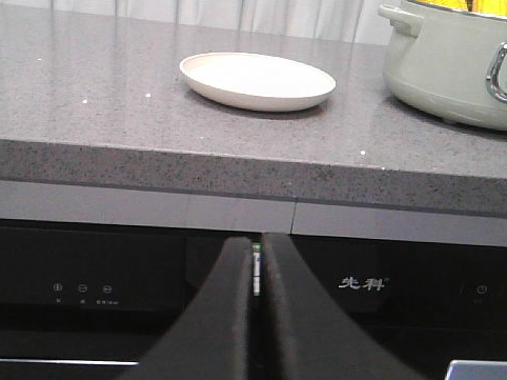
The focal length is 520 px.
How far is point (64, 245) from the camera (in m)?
0.52
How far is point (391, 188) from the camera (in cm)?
51.2
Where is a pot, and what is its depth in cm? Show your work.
Pixel: (494, 72)
Endpoints: (472, 124), (490, 15)
Apparent span = sqrt((490 - 472)**2 + (124 - 15)**2) = 110 px
Actual span ~ 12.4 cm
Depth = focal length * actual span / apparent span = 520 * 12.4 / 110 = 58.6 cm
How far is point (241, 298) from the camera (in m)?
0.09
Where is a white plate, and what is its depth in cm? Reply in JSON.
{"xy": [236, 79], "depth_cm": 70.0}
